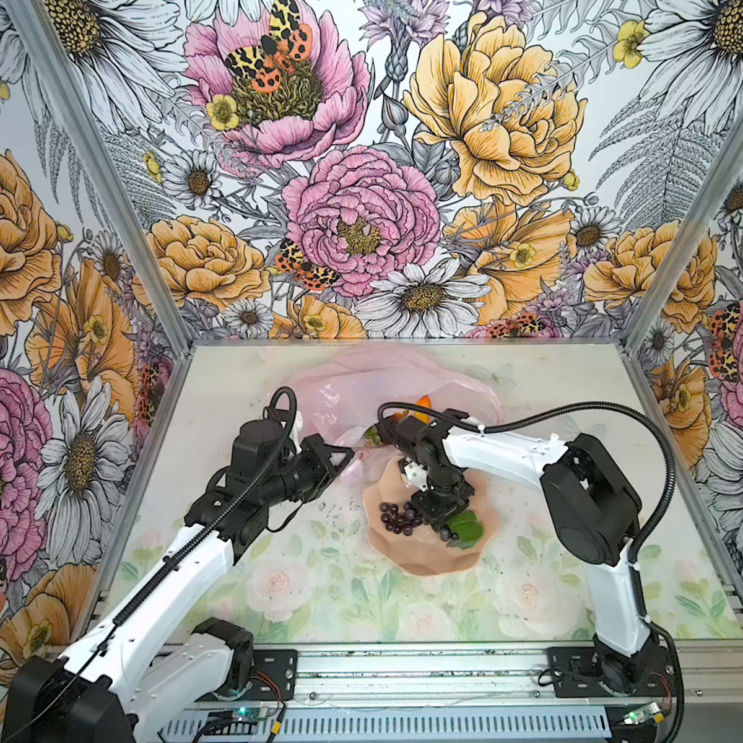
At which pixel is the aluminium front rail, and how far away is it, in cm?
(333, 685), 74.8 cm
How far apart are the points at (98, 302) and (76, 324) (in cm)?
8.4
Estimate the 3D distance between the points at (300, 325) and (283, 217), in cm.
31.5
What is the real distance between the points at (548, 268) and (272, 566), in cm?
88.5
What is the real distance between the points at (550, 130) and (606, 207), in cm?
22.2
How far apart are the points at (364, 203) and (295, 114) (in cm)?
21.1
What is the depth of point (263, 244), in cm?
106.7
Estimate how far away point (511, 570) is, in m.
0.864
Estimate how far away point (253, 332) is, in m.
1.268
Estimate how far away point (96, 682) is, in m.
0.401
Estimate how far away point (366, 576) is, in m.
0.855
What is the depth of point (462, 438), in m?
0.666
